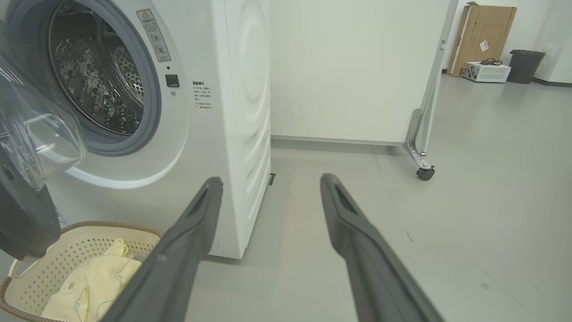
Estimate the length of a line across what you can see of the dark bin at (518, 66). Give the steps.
Physical size ≈ 26.9 cm
Edge pixels: (509, 65), (536, 68)
Size in the image = √((536 - 509)² + (68 - 65)²) = 27 px
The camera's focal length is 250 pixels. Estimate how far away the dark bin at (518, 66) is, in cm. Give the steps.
Distance = focal length · physical size / size in the image = 250 · 26.9 / 27 = 249.1 cm
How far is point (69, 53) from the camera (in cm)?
57.7
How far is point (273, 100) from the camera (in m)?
1.067
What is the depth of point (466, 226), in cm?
74.6
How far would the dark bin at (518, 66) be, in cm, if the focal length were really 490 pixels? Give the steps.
Distance = focal length · physical size / size in the image = 490 · 26.9 / 27 = 488.2 cm
